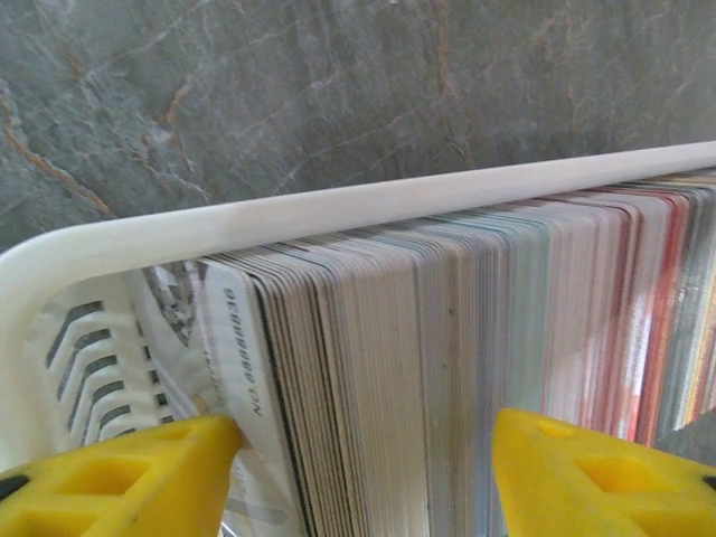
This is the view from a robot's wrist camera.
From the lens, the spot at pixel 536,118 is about 0.15 m away.
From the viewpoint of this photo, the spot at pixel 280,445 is 0.07 m away.
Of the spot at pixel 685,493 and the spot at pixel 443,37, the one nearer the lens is the spot at pixel 685,493.
